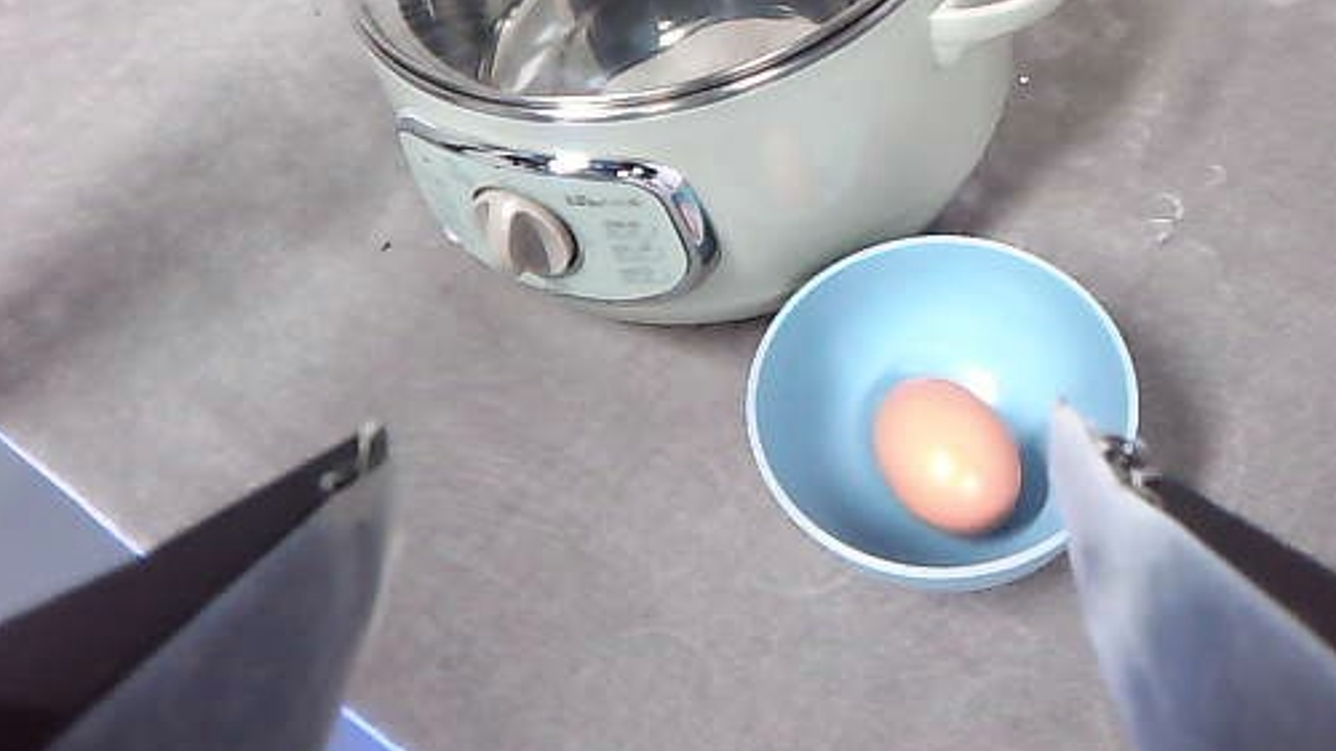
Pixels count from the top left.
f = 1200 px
the egg near (947, 455) width, estimated: 5.4 cm
depth of the steamer near (794, 161): 38.8 cm
depth reading for the blue bowl near (821, 364): 41.3 cm
the egg near (947, 455) z-depth: 37.9 cm
